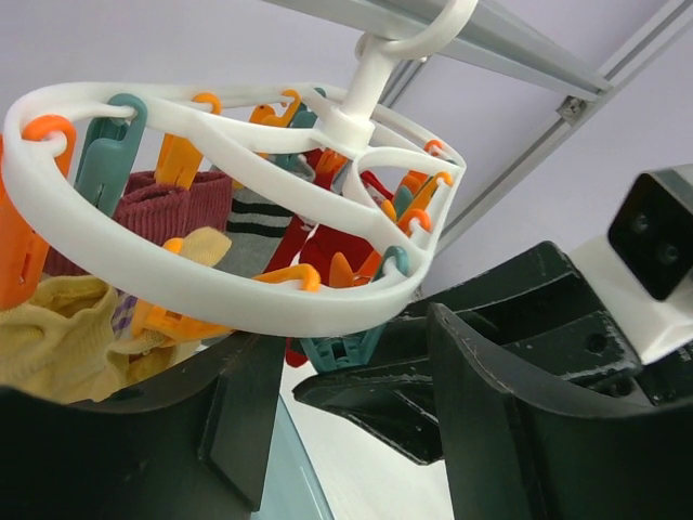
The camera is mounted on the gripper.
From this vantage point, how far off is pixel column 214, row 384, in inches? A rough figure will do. 3 in.
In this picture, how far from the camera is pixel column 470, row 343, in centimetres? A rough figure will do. 10 cm.
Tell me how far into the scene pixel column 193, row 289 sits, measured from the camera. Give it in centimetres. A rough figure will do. 9 cm.
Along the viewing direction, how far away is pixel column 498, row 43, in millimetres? 253 mm.
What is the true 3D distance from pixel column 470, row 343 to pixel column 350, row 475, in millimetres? 544 mm.
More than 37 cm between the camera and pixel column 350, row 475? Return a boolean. True
